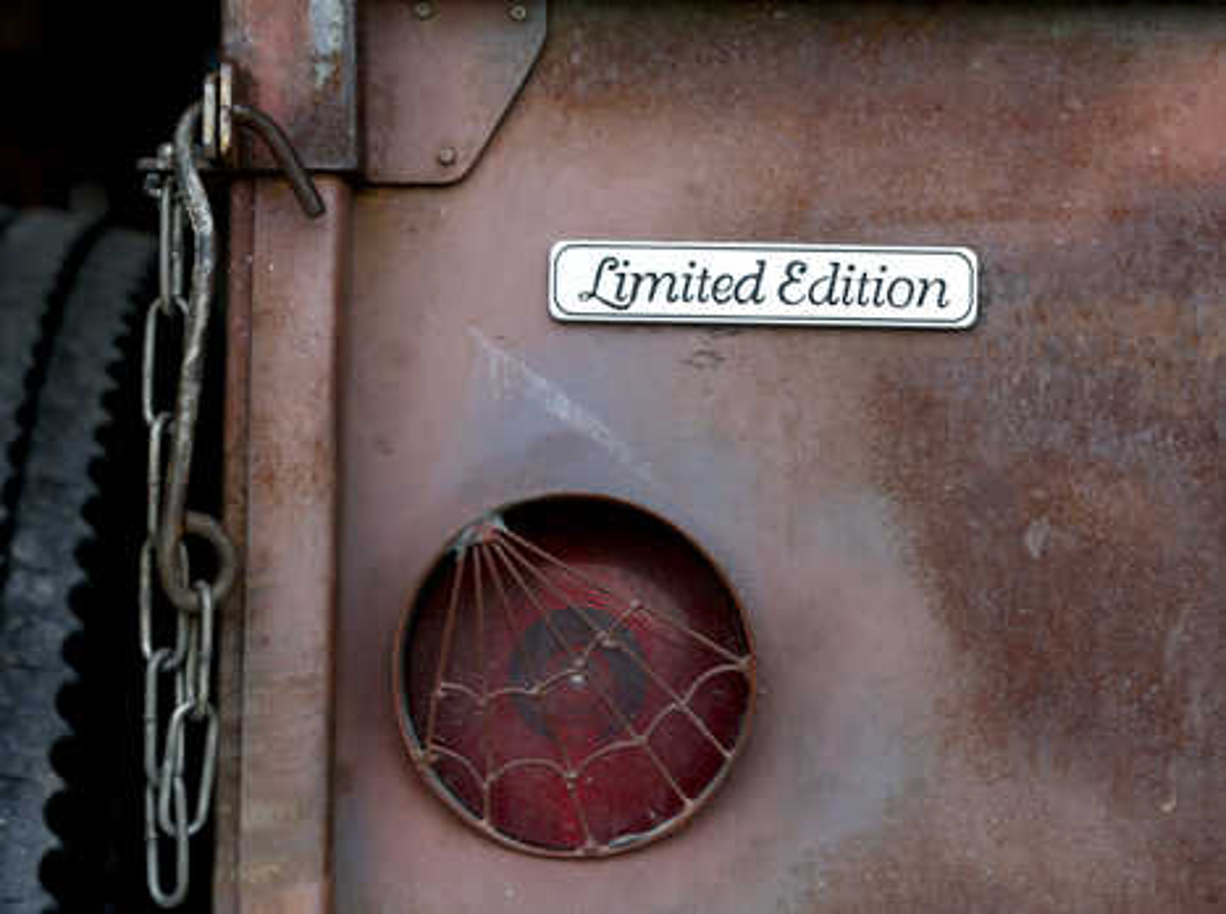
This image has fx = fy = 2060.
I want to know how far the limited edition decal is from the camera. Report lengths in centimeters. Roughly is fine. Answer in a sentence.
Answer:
Relative to the camera, the limited edition decal sits at a depth of 63 centimeters.
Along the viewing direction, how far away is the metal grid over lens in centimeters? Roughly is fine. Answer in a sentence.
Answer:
The metal grid over lens has a depth from the camera of 62 centimeters.
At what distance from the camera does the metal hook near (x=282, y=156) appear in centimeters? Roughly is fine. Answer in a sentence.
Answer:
The distance between the lens and the metal hook near (x=282, y=156) is 61 centimeters.
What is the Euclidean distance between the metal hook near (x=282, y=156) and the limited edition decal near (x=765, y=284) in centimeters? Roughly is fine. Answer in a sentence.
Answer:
The distance of the metal hook near (x=282, y=156) from the limited edition decal near (x=765, y=284) is about 15 centimeters.
